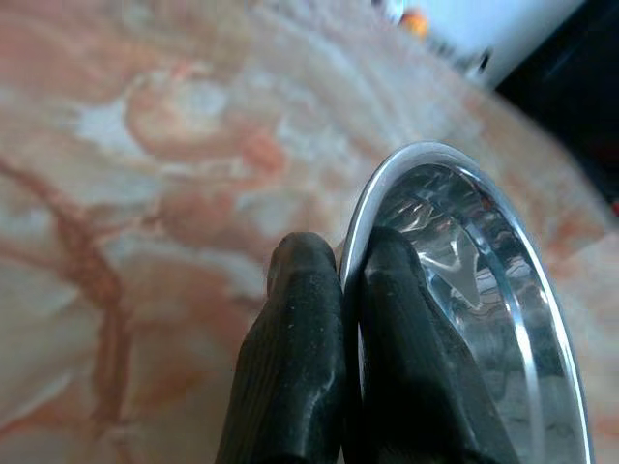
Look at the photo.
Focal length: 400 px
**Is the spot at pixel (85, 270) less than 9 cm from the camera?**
no

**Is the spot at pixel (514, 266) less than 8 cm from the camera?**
no

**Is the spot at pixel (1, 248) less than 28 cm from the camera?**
yes

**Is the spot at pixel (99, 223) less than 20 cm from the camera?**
yes

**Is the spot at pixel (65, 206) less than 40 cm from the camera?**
yes

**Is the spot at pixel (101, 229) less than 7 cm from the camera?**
no

